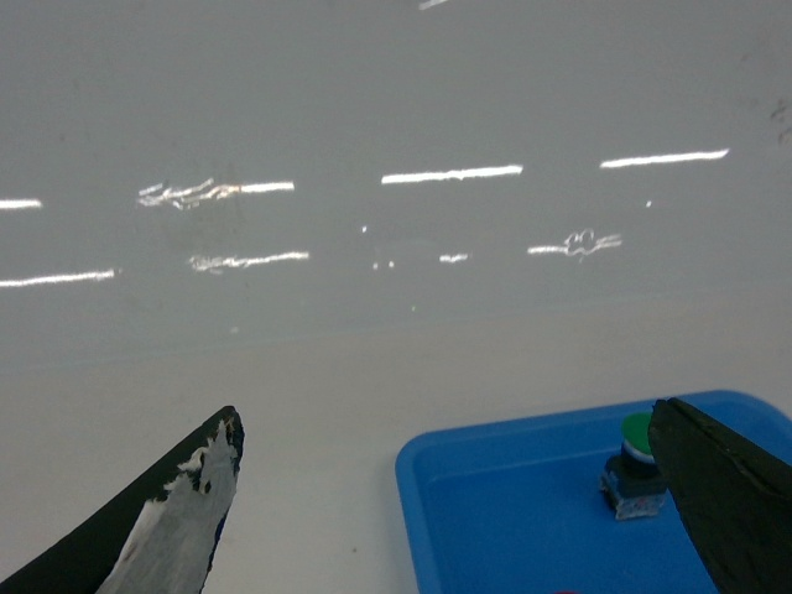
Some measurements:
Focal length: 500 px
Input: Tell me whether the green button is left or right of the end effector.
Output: right
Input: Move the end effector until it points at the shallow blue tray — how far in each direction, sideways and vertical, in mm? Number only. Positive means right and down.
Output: 65, 241
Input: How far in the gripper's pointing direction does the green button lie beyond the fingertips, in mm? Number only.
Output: 176
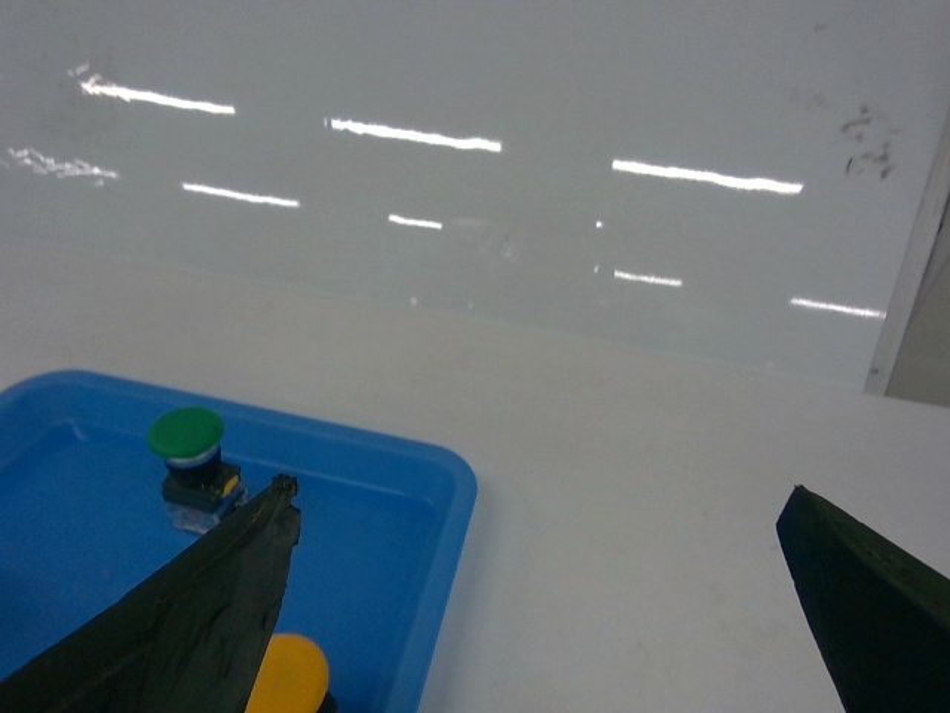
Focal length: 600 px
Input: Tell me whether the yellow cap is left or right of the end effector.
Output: left
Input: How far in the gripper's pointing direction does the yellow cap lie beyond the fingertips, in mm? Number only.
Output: 55
